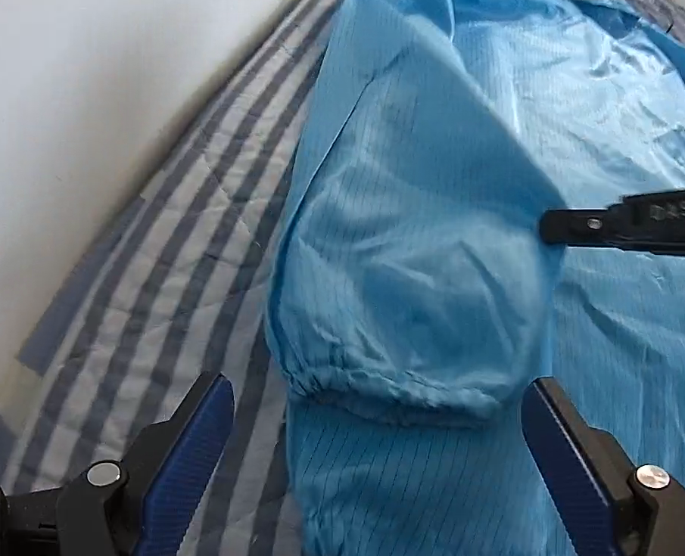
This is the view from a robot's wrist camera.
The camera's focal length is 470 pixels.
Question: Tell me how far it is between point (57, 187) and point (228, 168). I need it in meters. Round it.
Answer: 0.11 meters.

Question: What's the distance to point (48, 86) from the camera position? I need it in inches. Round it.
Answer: 7 inches.

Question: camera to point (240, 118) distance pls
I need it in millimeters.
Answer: 317 millimeters.

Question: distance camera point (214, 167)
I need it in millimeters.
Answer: 287 millimeters.

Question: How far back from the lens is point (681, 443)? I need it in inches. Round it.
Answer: 9 inches.

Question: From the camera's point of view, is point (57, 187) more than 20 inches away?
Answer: No.

